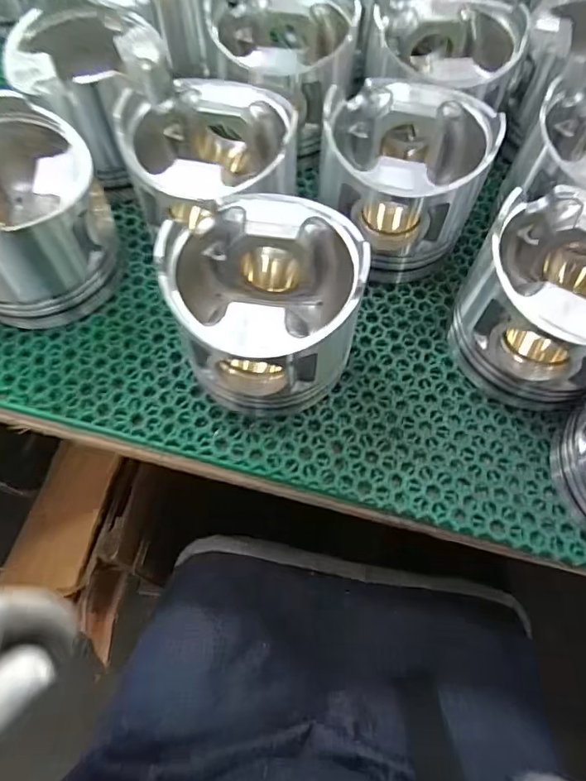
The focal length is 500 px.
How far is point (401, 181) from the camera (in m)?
0.319
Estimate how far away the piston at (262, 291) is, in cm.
31.4
